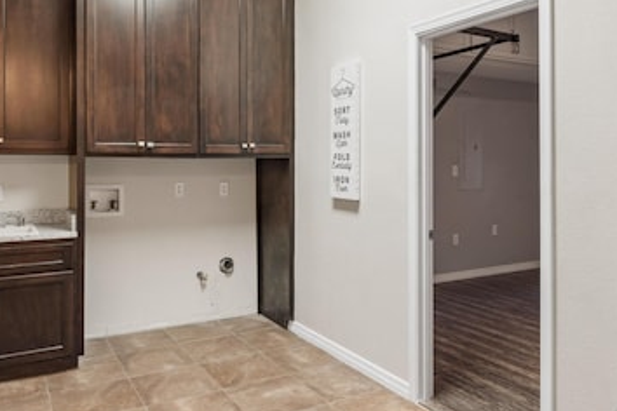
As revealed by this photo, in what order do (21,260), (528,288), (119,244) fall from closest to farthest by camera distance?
(21,260) < (119,244) < (528,288)

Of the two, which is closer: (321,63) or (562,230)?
(562,230)

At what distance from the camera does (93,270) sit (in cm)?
379

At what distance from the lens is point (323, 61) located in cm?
356

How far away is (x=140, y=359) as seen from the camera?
347 centimetres

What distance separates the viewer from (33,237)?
3079mm

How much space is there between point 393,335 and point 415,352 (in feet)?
0.63

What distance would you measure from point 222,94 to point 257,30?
0.55 meters

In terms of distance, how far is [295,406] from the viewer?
2.88m

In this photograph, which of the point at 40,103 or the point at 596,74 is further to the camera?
the point at 40,103

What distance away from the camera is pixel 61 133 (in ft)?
11.0

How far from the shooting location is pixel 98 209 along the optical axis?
12.3 ft

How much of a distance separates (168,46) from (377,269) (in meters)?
1.95

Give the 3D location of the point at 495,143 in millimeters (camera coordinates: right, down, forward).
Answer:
(2166, -735, 6249)

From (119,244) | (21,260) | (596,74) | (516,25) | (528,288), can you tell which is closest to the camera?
(596,74)

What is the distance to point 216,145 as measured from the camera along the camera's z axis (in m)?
3.62

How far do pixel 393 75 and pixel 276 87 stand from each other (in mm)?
1127

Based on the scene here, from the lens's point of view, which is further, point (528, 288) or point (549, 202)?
point (528, 288)

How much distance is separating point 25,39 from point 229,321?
249 cm

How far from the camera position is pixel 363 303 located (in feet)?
10.9

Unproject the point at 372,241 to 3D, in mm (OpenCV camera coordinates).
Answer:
(372, 203, 3216)

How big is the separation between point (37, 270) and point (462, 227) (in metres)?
4.42

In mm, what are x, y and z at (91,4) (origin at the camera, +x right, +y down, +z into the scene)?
(-1335, -1239, 3142)
